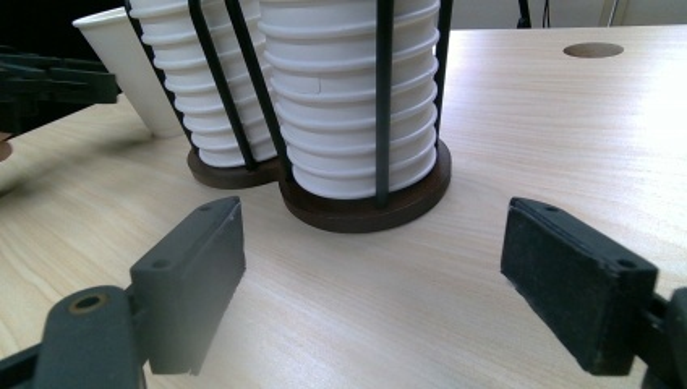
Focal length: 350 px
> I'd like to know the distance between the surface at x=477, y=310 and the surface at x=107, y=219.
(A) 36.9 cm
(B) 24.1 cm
(B) 24.1 cm
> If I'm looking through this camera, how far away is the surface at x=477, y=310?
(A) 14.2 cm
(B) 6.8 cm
(A) 14.2 cm
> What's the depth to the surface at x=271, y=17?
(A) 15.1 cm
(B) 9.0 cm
(A) 15.1 cm
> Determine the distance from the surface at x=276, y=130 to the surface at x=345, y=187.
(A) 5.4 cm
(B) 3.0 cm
(A) 5.4 cm
